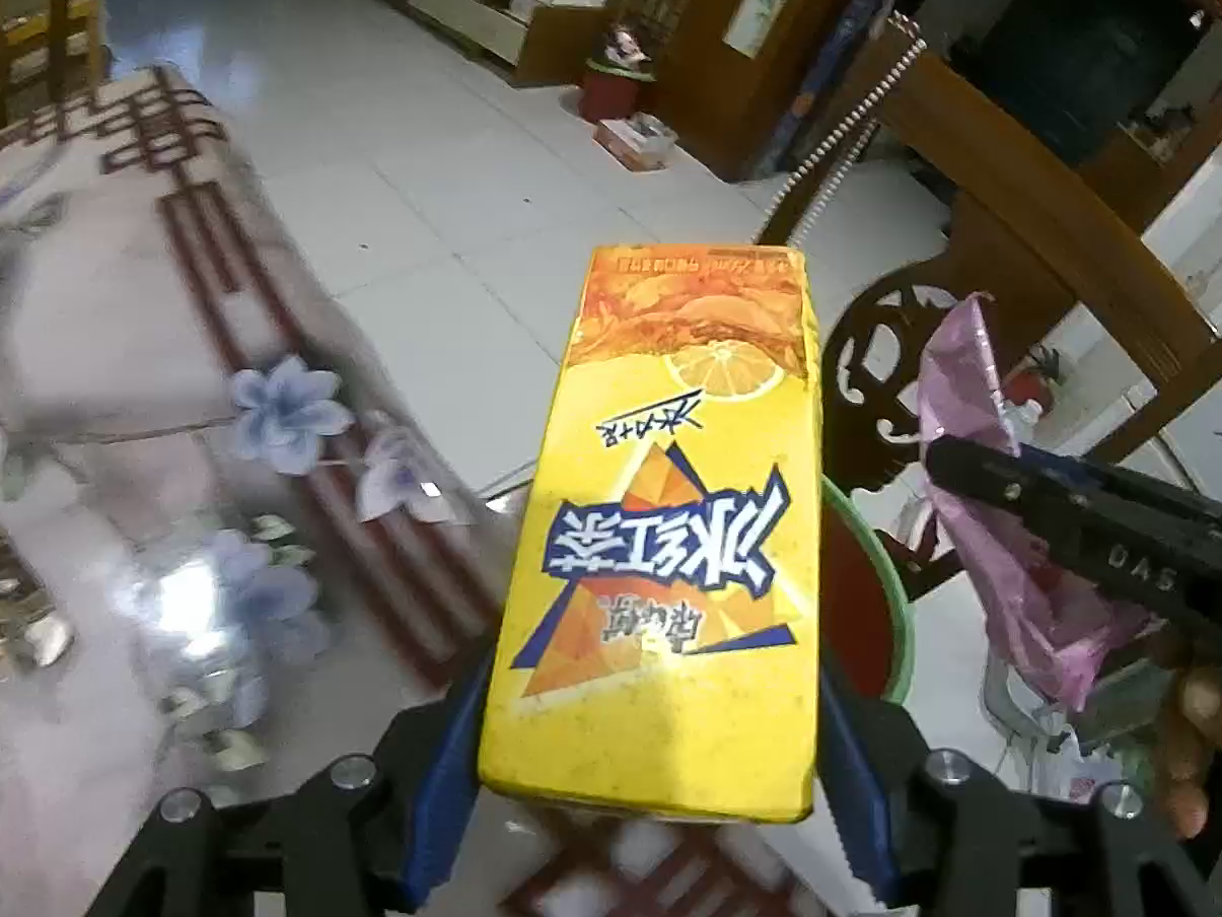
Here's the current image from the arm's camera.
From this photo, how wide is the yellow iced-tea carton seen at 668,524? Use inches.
2.0 in

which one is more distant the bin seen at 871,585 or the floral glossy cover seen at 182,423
the bin

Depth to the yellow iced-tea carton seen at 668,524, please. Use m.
0.106 m

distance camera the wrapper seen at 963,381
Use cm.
20.0 cm

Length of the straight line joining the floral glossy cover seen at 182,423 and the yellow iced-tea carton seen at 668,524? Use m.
0.240 m

